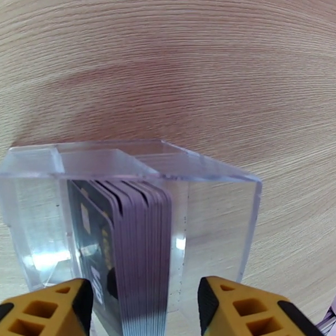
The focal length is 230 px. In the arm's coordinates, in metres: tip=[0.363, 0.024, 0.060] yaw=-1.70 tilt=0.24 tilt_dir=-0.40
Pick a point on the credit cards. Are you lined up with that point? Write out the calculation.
Credit cards: at (135, 243)
Going straight down, the gripper lands at: (148, 289)
Error right in the picture ≈ -0.005 m
Error up in the picture ≈ 0.033 m
Picture right, in the arm's axes = (cos(yaw), sin(yaw)) = (cos(-1.70), sin(-1.70)) = (-0.129, -0.992)
Picture up, in the arm's axes = (-sin(yaw), cos(yaw)) = (0.992, -0.129)
Move = error right · picture right + error up · picture up = -0.005 · (-0.129, -0.992) + 0.033 · (0.992, -0.129) = (0.033, 0.001) m
Goal = tip + move = (0.363, 0.024) + (0.033, 0.001) = (0.396, 0.025) m
Distance to move = √(0.033² + 0.001²) = 0.033 m
Lined up (within 0.02 m)? 0.033 ≥ 0.02, so no
